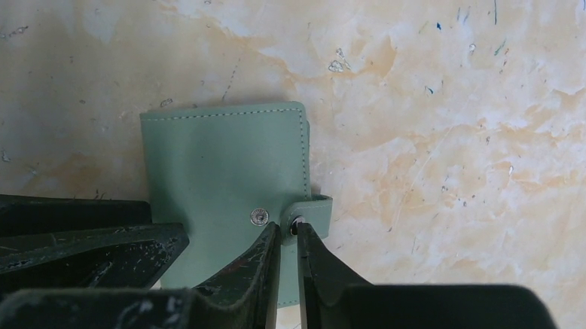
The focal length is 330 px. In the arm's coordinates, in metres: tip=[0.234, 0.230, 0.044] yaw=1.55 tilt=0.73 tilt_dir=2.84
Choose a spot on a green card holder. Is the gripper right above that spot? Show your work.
Green card holder: pixel (226, 152)
Where the gripper would land: (284, 220)
Offset right in the picture ≈ -0.027 m
Offset up in the picture ≈ 0.033 m
Picture right, in the arm's axes = (cos(yaw), sin(yaw)) = (cos(1.55), sin(1.55)) = (0.021, 1.000)
Picture up, in the arm's axes = (-sin(yaw), cos(yaw)) = (-1.000, 0.021)
Move = offset right × picture right + offset up × picture up = -0.027 × (0.021, 1.000) + 0.033 × (-1.000, 0.021) = (-0.034, -0.026) m
New position = tip + move = (0.234, 0.230) + (-0.034, -0.026) = (0.200, 0.204) m
Length of the move = √((-0.034)² + (-0.026)²) = 0.043 m
Lined up (within 0.02 m)? 0.043 ≥ 0.02, so no
